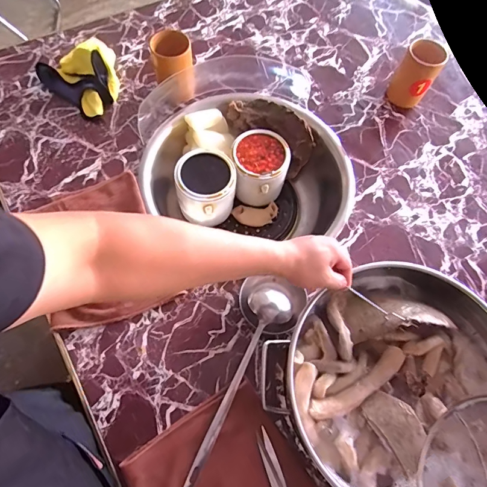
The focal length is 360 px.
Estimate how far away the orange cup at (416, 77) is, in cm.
82.6
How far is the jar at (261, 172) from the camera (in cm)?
82.4
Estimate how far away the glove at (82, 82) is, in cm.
81.3
